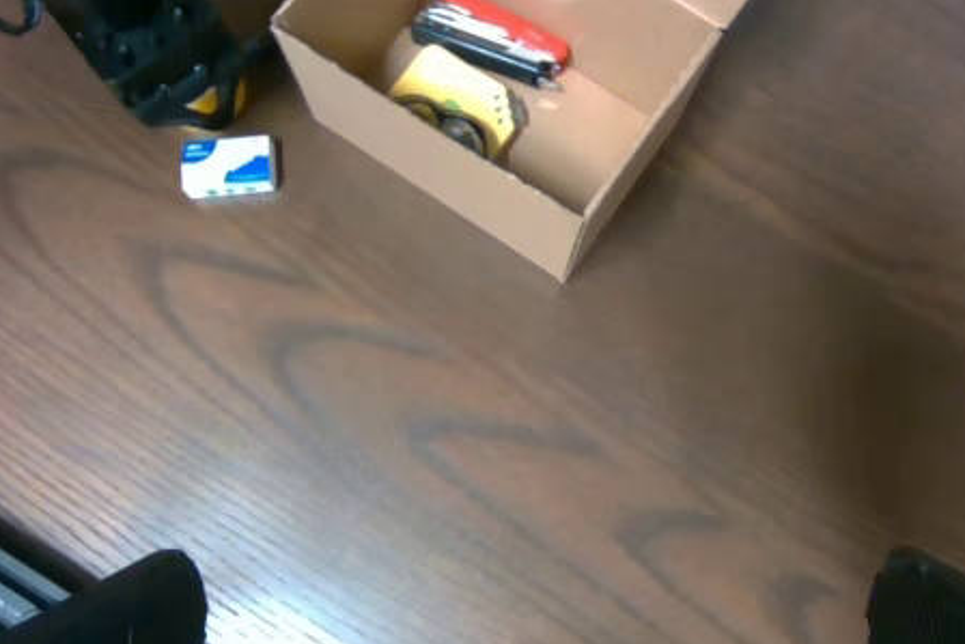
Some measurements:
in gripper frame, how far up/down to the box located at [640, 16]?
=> 7.9 centimeters up.
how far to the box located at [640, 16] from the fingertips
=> 37.1 centimeters.
